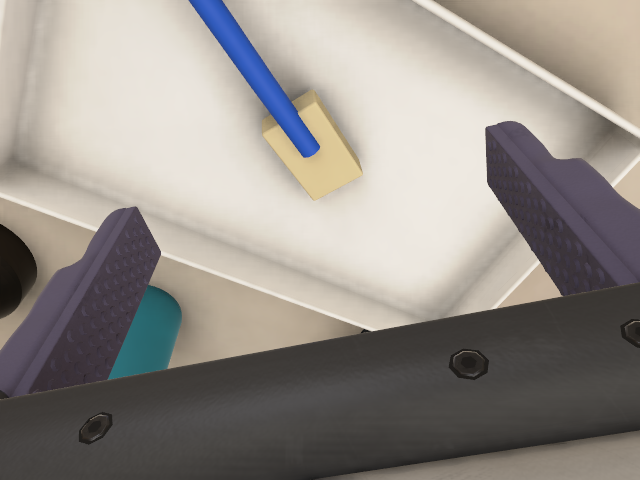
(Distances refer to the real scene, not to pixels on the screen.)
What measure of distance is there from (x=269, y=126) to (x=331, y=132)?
43mm

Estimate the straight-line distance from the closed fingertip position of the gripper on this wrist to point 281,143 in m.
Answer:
0.182

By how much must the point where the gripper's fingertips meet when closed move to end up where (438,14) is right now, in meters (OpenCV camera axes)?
(0.070, -0.113, 0.116)

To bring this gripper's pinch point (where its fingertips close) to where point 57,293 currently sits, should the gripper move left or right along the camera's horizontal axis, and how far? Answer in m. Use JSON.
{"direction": "left", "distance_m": 0.063}

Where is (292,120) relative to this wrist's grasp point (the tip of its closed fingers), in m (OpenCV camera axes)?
(-0.015, -0.064, 0.157)

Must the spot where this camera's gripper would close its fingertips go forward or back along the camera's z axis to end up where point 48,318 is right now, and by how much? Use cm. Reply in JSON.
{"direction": "back", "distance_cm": 4.2}

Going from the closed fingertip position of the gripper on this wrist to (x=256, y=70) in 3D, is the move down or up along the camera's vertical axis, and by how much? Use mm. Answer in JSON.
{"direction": "up", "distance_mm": 88}

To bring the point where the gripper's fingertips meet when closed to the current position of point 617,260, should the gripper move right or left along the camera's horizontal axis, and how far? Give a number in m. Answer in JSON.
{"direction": "right", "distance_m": 0.056}

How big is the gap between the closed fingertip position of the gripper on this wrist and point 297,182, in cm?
22.7

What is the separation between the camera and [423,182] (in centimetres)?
37.9

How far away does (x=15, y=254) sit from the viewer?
1.301 ft

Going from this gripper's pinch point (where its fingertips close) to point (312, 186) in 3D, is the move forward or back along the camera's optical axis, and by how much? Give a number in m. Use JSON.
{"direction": "forward", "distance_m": 0.200}

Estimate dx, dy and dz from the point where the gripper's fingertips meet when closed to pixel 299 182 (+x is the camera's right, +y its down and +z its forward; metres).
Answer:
(-0.012, -0.028, 0.197)

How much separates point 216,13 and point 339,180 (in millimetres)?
140

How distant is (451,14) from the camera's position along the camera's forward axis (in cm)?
26.8

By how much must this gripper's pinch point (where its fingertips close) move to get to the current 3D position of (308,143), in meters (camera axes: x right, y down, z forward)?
(-0.005, -0.051, 0.169)

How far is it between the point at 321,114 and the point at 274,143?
38 mm

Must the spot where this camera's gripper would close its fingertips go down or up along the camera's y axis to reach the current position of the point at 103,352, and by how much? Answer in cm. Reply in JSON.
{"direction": "down", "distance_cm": 4.3}

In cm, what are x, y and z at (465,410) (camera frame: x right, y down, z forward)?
(1.7, 1.9, 5.4)

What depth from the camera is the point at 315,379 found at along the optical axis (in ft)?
0.204
